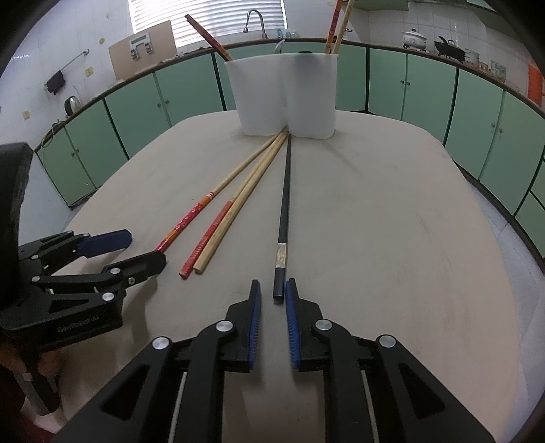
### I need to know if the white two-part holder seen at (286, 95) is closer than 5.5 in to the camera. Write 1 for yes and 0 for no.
0

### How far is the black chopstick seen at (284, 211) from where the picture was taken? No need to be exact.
6 in

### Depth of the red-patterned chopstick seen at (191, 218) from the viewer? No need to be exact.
7 in

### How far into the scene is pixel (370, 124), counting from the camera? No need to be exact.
12 in

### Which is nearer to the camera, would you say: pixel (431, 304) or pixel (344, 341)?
pixel (344, 341)

